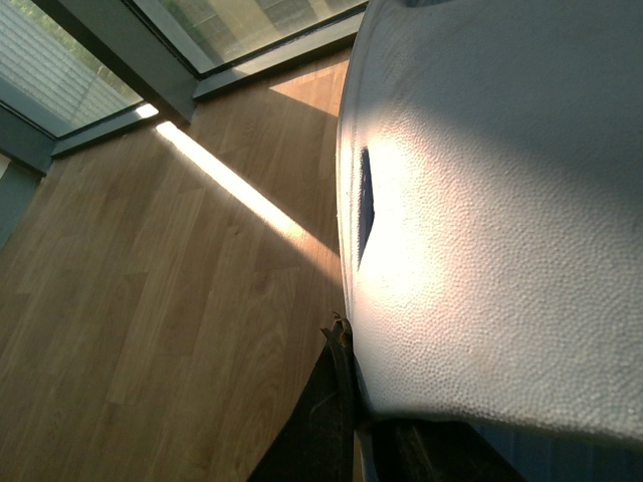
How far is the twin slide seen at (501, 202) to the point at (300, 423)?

Between the twin slide seen at (501, 202) and the point at (300, 423), the distance is 4.8 centimeters.

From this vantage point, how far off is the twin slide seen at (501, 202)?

The scene depth at the twin slide seen at (501, 202) is 6.2 centimeters.

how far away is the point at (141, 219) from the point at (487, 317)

Straight-line distance, the point at (487, 317) to the point at (141, 219): 117.5 centimeters.

